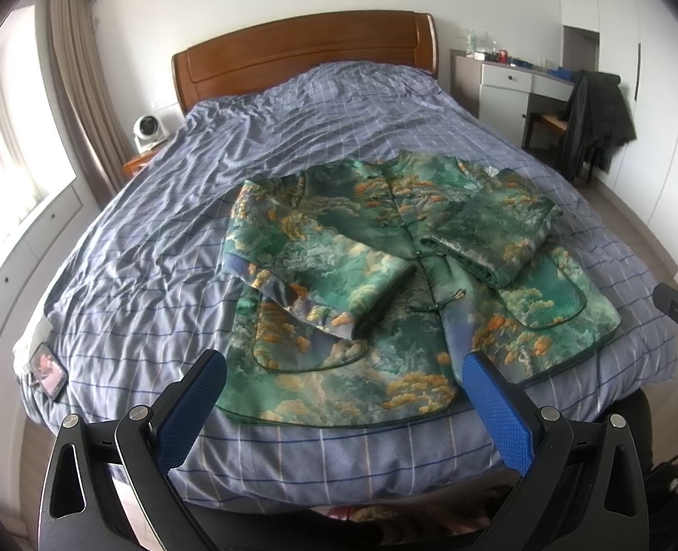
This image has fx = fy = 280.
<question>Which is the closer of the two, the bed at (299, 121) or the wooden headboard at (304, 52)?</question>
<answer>the bed</answer>
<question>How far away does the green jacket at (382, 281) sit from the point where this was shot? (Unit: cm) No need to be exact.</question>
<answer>35 cm</answer>
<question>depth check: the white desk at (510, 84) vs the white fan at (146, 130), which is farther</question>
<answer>the white fan</answer>
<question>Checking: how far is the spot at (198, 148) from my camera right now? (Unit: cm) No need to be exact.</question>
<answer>104 cm</answer>
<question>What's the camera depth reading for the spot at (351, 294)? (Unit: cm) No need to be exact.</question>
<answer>35 cm</answer>
